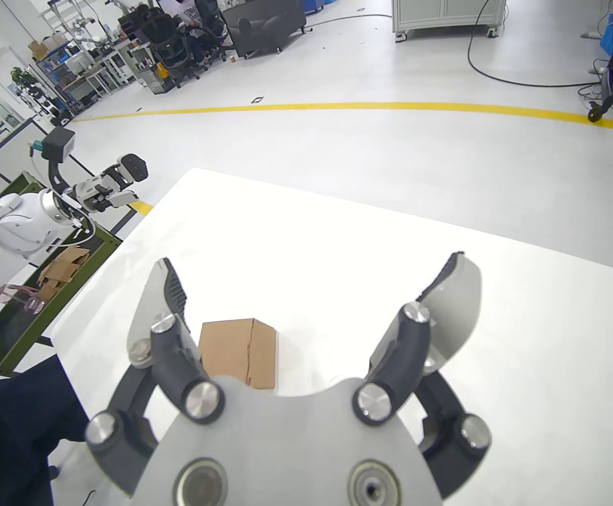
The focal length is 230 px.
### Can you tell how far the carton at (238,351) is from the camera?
28.5 centimeters

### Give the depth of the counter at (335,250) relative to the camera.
41.0 centimeters

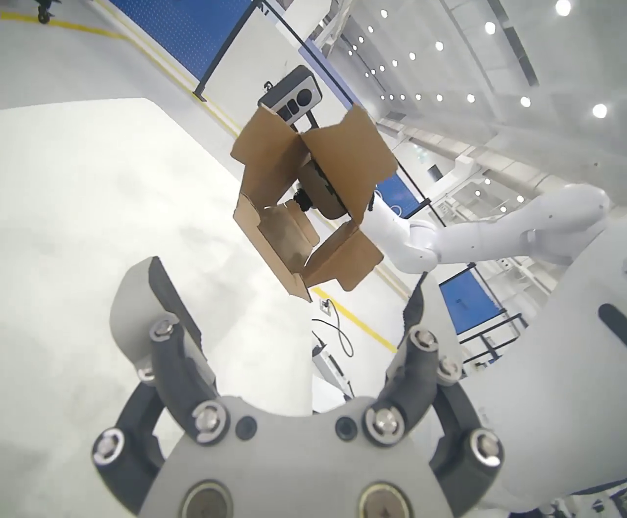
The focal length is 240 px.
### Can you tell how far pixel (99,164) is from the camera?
33.5 centimeters

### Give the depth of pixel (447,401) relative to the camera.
7.0 centimeters

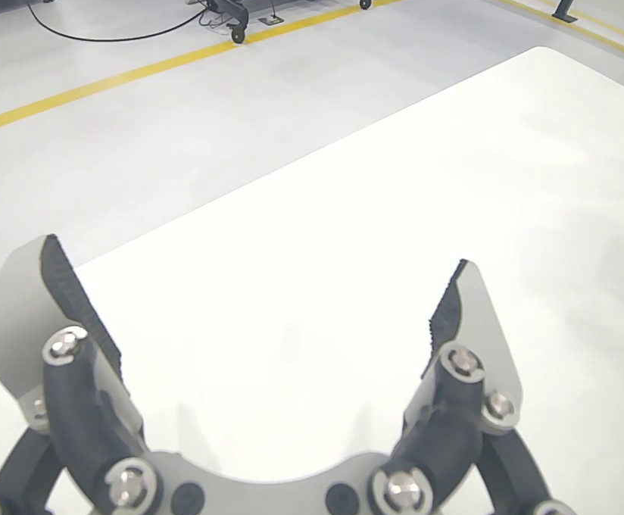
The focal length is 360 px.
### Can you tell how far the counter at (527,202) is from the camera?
41.9 centimeters

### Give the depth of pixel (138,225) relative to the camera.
107.1 centimeters

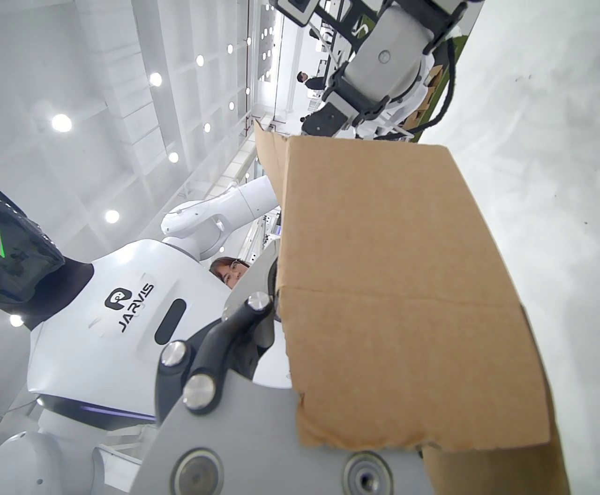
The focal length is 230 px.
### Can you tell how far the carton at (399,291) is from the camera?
6.0 centimeters

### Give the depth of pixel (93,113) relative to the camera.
363.5 centimeters

